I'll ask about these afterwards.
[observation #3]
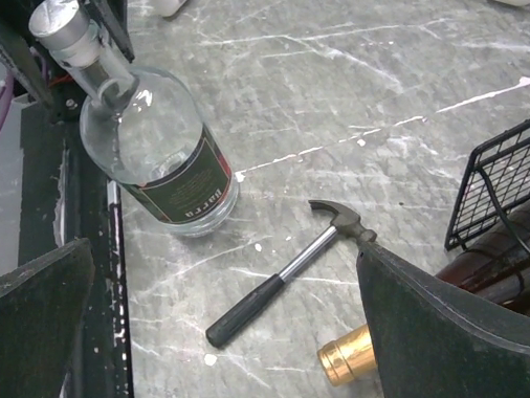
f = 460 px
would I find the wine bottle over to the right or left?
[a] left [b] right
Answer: [a] left
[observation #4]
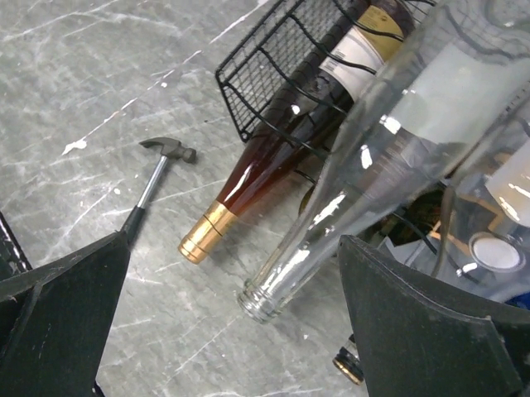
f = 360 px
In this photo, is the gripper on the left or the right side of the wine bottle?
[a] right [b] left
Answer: [b] left
